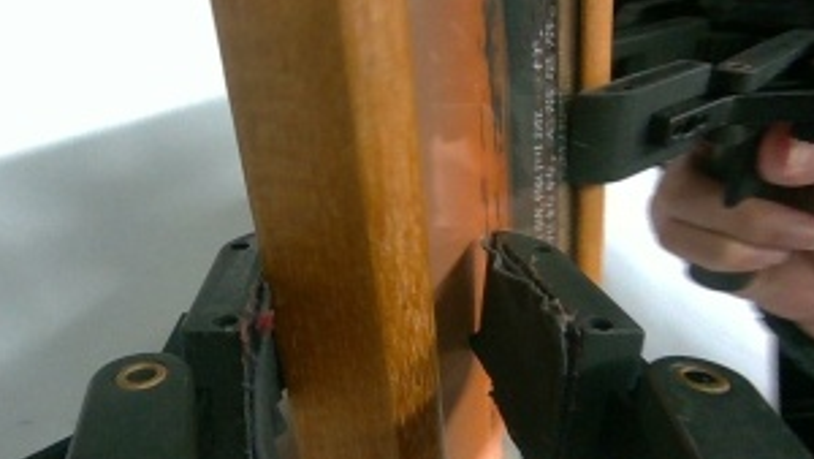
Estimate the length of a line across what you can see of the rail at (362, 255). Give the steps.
Actual span ≈ 2.2 cm
Edges: (264, 269), (428, 246)
Span in the image = √((428 - 264)² + (269 - 246)²) = 166 px
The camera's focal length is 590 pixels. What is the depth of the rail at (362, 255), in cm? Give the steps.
Depth = focal length × actual span / span in the image = 590 × 2.2 / 166 = 7.8 cm
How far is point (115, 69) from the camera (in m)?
0.214
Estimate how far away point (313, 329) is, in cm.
8.2
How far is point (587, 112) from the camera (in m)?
0.150
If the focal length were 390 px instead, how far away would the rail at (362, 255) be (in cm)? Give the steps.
Depth = focal length × actual span / span in the image = 390 × 2.2 / 166 = 5.2 cm
